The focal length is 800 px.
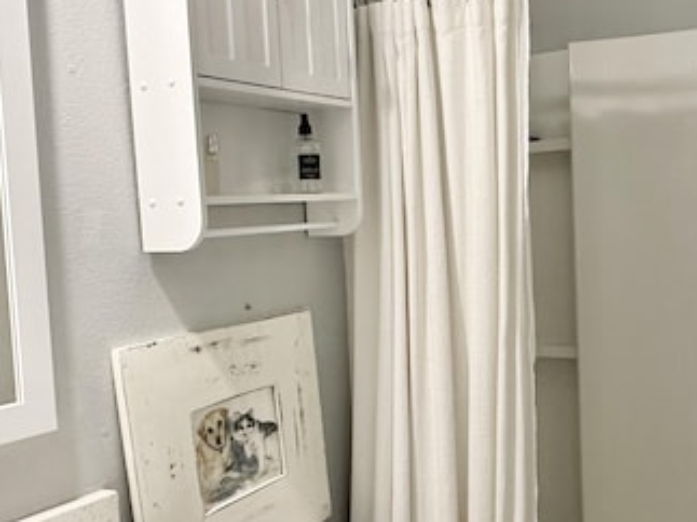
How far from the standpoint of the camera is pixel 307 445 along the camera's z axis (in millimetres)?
1668

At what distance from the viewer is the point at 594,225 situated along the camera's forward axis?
2.21 m

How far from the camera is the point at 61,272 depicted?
125cm

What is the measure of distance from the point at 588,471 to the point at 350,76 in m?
1.38

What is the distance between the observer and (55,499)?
49.0 inches

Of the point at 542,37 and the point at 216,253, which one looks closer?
the point at 216,253

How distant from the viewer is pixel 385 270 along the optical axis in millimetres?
1722

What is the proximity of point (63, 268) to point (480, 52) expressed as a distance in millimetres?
884

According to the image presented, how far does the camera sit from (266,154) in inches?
64.5

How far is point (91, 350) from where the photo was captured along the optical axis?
4.24ft

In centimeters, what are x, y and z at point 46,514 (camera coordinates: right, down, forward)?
(-44, 37, 120)

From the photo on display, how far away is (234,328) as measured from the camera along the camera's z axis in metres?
1.52

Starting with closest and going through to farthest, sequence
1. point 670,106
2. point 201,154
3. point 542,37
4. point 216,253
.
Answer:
1. point 201,154
2. point 216,253
3. point 670,106
4. point 542,37

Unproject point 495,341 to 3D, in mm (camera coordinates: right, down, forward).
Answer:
(302, 166, 1606)

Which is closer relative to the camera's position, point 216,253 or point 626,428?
point 216,253

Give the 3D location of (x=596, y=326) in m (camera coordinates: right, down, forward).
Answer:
(0.71, 0.19, 2.23)

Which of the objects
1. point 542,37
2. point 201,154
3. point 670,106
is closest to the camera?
point 201,154

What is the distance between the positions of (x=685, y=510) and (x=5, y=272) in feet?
6.10

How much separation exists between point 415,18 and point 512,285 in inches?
23.1

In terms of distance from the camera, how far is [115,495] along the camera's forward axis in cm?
129

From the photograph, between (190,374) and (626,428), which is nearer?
(190,374)

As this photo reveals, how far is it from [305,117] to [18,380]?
77 centimetres

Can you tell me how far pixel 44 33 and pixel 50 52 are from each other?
29 mm
